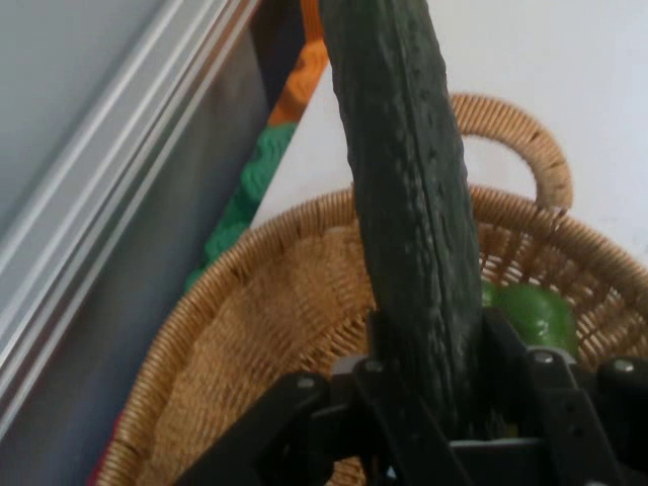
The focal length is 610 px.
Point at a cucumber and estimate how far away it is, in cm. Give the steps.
Pixel: (403, 139)
Edges: (359, 224), (470, 204)
Apparent size = sqrt((470 - 359)^2 + (224 - 204)^2) = 113 px
Physical size ≈ 2.9 cm
Depth = focal length * physical size / apparent size = 610 * 2.9 / 113 = 15.7 cm
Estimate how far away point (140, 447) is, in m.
0.27
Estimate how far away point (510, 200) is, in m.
0.31
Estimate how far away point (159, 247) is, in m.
0.62
